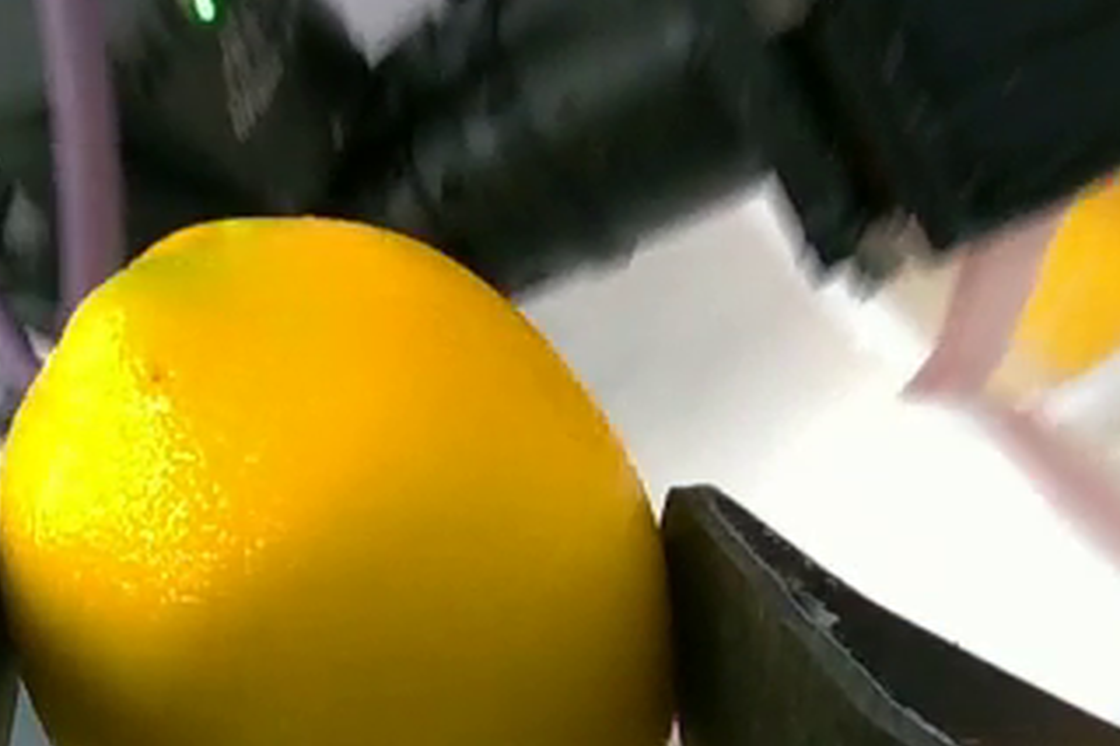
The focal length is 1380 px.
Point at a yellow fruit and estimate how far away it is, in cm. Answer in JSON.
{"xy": [334, 565], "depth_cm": 10.9}
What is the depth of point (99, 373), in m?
0.117
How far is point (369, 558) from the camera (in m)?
0.110
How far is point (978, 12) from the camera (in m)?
0.232
